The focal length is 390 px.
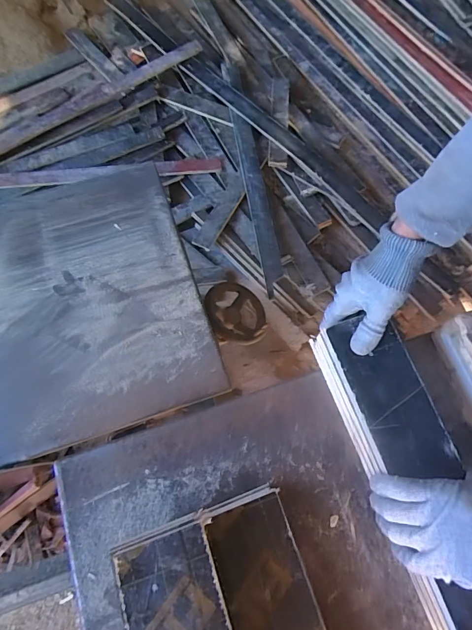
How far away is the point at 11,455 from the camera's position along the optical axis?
0.471 meters

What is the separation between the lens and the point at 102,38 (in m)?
1.671

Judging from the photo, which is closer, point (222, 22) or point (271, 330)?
point (271, 330)

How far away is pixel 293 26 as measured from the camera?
71.78 inches

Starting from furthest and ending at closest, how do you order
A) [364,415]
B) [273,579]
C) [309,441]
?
1. [309,441]
2. [364,415]
3. [273,579]

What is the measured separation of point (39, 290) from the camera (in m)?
0.544

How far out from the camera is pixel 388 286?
1.361ft

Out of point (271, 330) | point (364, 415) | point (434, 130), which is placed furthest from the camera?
point (434, 130)

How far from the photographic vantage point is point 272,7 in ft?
6.115

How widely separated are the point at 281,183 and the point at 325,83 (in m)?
0.658

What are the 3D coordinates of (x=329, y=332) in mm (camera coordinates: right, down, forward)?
(113, 20, 466)

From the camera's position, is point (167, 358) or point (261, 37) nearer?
point (167, 358)

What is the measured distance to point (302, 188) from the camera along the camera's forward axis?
1411 millimetres

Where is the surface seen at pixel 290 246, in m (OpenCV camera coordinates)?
(0.184, -0.230, 1.300)

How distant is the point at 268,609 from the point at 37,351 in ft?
1.324

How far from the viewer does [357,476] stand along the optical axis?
1.548 feet

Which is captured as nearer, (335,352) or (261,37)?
(335,352)

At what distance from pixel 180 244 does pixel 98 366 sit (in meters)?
0.206

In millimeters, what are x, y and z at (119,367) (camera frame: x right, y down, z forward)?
(-152, 69, 509)

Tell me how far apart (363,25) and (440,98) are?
533 mm

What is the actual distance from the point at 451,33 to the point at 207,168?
4.536 ft

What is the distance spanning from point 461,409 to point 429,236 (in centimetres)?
25.0

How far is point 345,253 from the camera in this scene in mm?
1385
